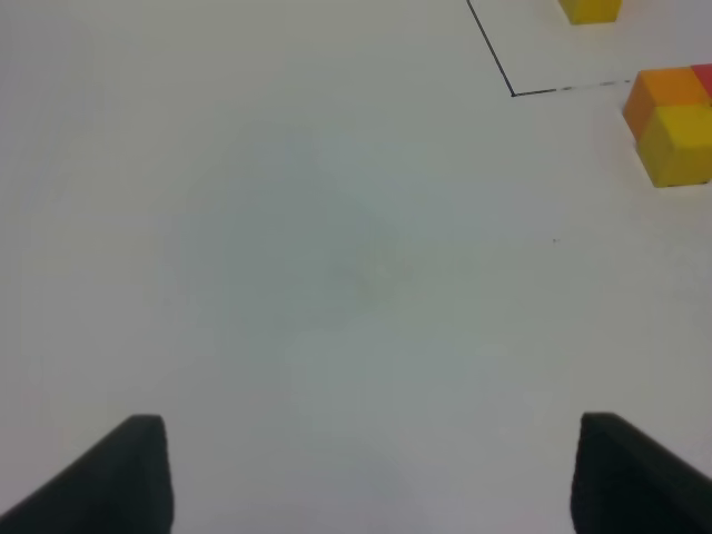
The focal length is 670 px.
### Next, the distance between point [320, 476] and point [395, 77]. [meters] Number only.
0.328

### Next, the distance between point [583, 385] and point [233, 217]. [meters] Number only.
0.249

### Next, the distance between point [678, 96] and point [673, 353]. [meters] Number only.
0.188

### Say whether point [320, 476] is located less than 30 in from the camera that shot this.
Yep.

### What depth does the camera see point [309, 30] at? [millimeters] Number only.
586

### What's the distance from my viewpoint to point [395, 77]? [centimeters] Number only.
54.7

